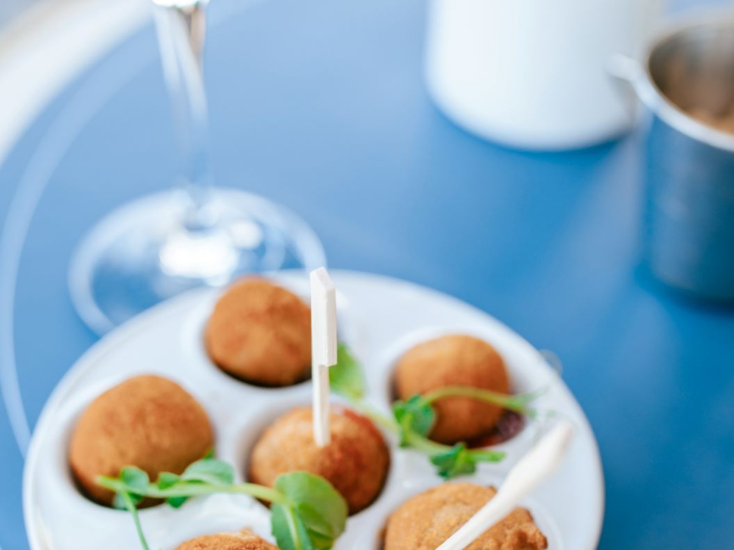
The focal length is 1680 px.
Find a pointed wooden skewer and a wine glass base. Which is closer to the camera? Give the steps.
Pointed wooden skewer: at (322, 350), depth ≈ 40.3 cm
Wine glass base: at (180, 251), depth ≈ 56.1 cm
Compare the depths: 40.3 < 56.1
Answer: pointed wooden skewer
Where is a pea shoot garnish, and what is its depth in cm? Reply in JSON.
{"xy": [290, 528], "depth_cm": 41.6}
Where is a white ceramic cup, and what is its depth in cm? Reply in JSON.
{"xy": [538, 20], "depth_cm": 56.6}
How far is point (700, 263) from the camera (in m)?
0.532
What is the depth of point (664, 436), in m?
0.500
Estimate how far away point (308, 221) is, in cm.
58.2
